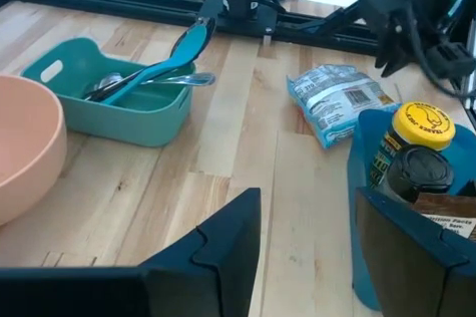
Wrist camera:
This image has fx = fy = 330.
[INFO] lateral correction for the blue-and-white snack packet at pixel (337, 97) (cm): right by 5
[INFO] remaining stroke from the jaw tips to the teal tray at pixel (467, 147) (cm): 22
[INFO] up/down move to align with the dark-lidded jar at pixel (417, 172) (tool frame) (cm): down by 4
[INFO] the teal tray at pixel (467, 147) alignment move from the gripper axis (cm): right by 18, then down by 6
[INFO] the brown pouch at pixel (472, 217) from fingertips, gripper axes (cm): right by 11, then down by 6, then forward by 9
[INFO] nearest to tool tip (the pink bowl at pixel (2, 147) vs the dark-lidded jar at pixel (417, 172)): dark-lidded jar
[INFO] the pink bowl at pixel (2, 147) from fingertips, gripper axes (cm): left by 27, then down by 5, then forward by 18
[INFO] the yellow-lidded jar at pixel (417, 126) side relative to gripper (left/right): right
